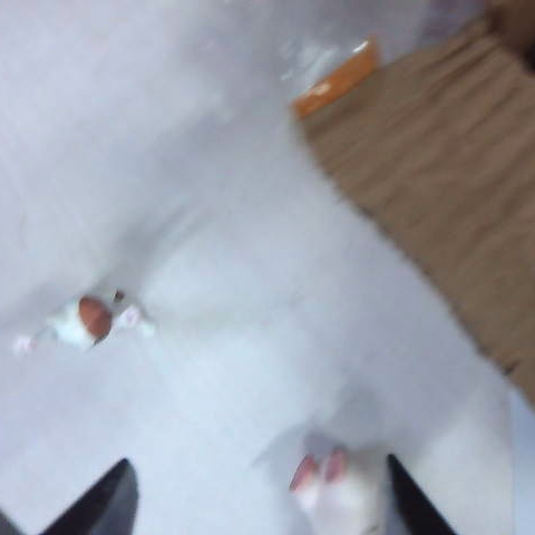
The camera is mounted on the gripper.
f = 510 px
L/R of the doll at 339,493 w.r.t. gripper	right
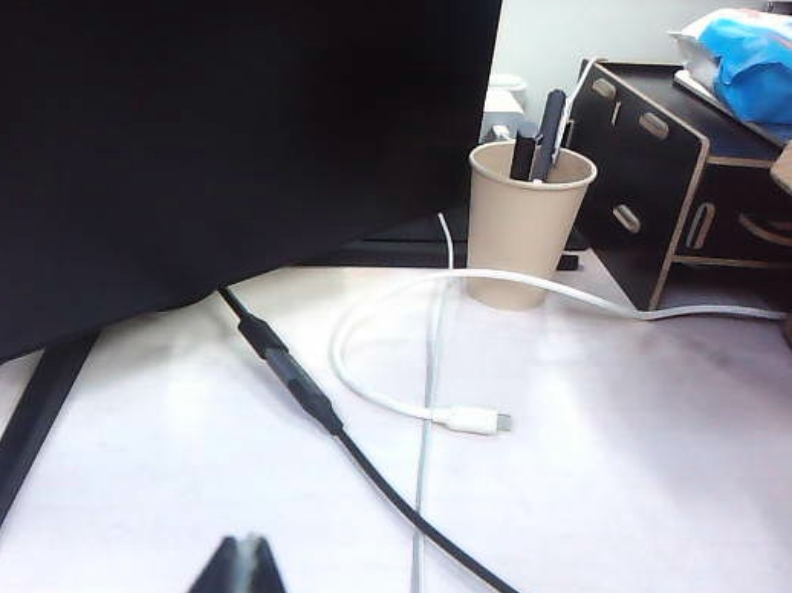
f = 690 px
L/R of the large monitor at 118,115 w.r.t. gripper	left
